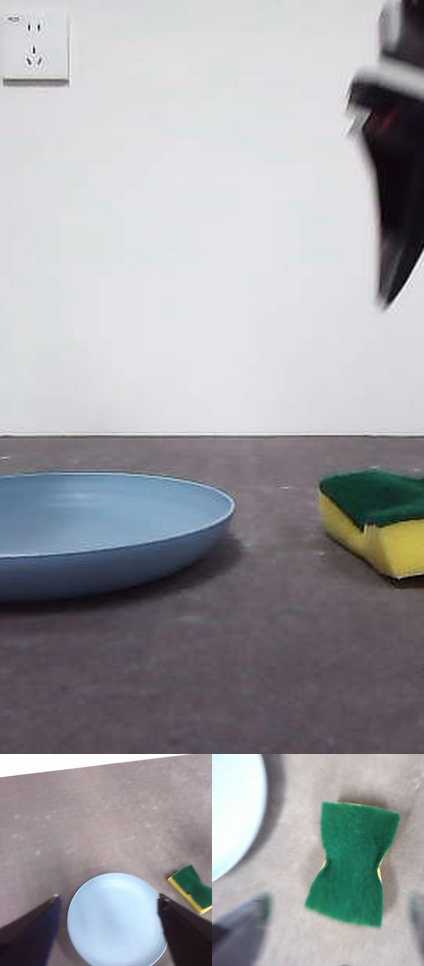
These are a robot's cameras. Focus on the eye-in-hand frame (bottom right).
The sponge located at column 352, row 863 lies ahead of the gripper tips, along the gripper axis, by nine centimetres.
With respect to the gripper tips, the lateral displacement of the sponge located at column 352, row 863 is one centimetre right.
